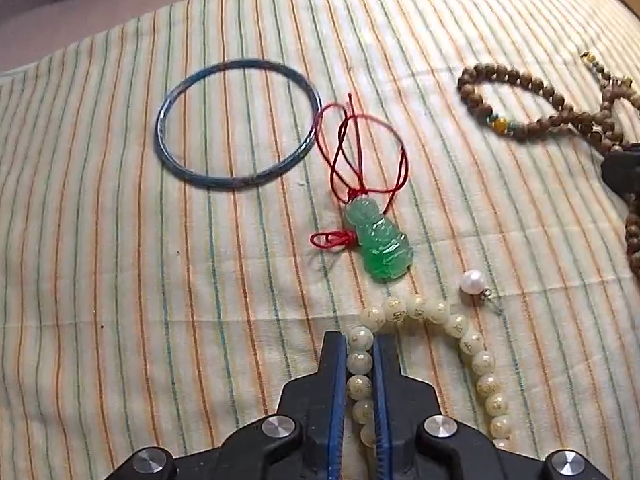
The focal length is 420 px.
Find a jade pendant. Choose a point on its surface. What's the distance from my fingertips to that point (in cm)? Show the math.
Where the fingertips would meet: at (354, 348), depth: about 13.1 cm
Jade pendant: at (386, 249), depth: about 13.9 cm
Forward = object depth - fingertip depth = 13.9 - 13.1 = 0.8 cm
Right of the fingertips: about 1.1 cm
Down from the fingertips: about -3.2 cm
Total distance = sqrt(forward^2 + right^2 + down^2) = sqrt(0.8^2 + 1.1^2 + (-3.2)^2) = 3.5 cm
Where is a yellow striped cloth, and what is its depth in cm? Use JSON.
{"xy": [46, 306], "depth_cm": 12.2}
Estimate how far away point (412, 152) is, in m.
0.16
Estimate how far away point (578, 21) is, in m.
0.21
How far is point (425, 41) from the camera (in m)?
0.19
